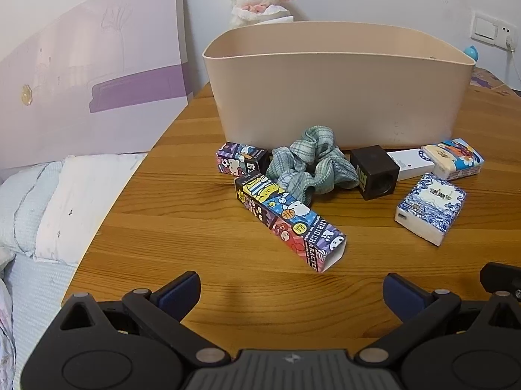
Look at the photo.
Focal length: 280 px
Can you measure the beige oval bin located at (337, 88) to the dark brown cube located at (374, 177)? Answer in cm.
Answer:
I'd say 8.8 centimeters.
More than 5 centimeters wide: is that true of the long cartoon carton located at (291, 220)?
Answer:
no
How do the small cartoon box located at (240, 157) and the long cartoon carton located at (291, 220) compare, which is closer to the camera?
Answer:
The long cartoon carton is the nearer one.
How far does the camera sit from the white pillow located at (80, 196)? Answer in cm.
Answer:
The white pillow located at (80, 196) sits about 69.7 centimeters away.
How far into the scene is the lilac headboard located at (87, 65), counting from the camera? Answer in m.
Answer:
Its depth is about 0.598 meters.
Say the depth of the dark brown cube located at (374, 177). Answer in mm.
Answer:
Around 235 millimeters.
